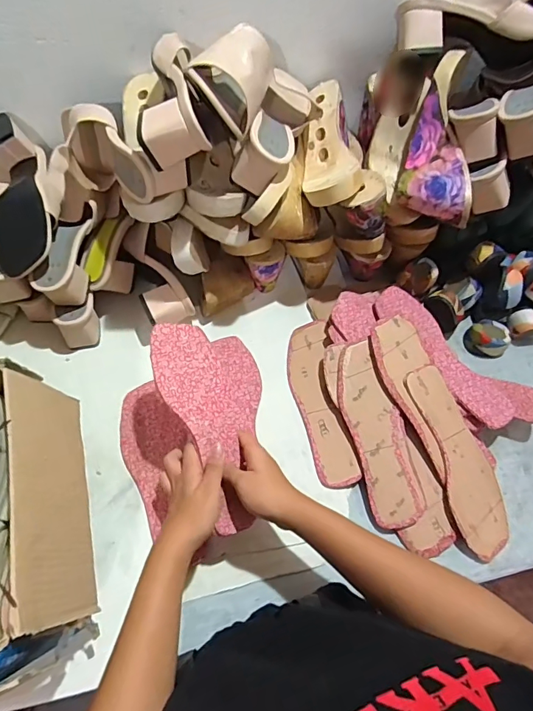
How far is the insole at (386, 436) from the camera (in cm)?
58.7
